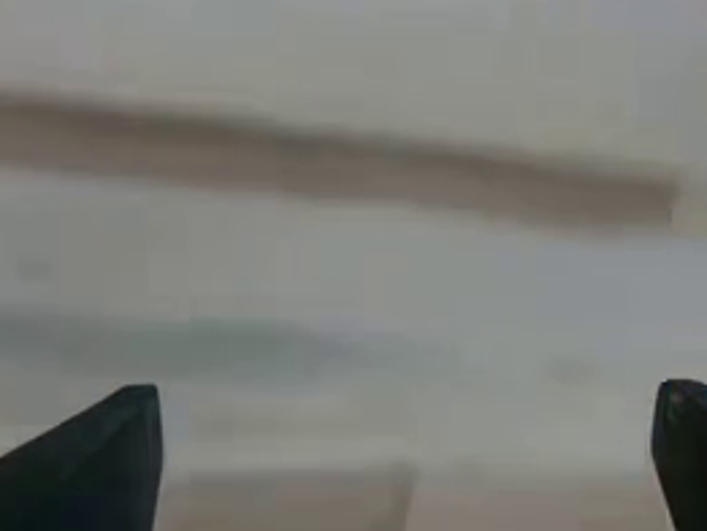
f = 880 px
(1) What's the distance to pixel x=426, y=288 from the camera position?
Solution: The distance from the camera to pixel x=426, y=288 comes out to 12.7 inches.
(2) Say the depth of pixel x=445, y=323.
Solution: The distance from the camera to pixel x=445, y=323 is 12.9 inches.
(3) What's nearer the camera in this picture, pixel x=659, y=52 or pixel x=559, y=315?
Solution: Looking at pixel x=659, y=52 and pixel x=559, y=315, the camera sits closer to pixel x=659, y=52.
(4) If I'm looking through this camera, how far away is pixel x=283, y=291?
Solution: Relative to the camera, pixel x=283, y=291 sits at a depth of 12.1 inches.
(5) How far does pixel x=361, y=112 lie from the point of view of this shot?
Solution: Pixel x=361, y=112 sits 10.0 inches from the camera.
